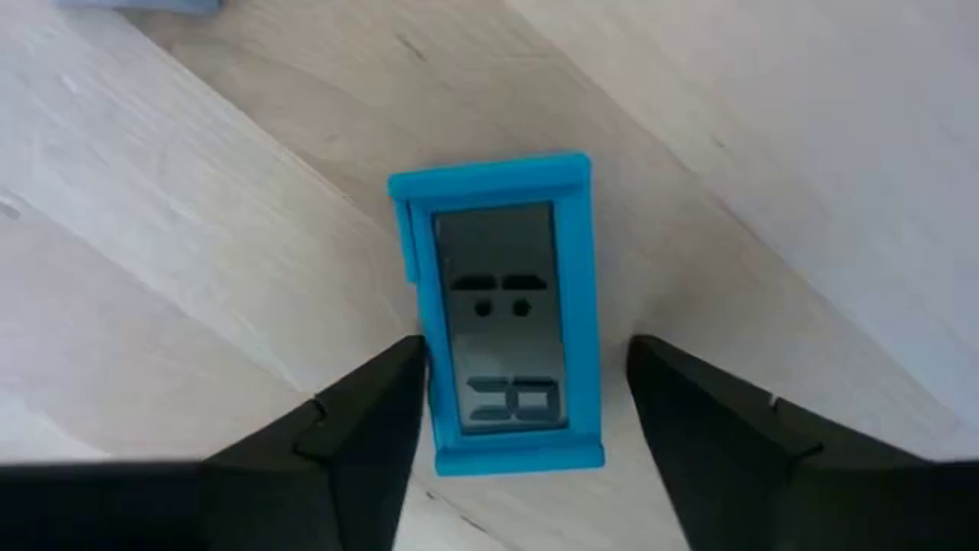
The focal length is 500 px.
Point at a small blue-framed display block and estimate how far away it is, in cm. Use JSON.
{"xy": [542, 178], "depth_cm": 8.1}
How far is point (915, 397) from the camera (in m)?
0.10
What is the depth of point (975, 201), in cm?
9.3
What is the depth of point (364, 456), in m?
0.07
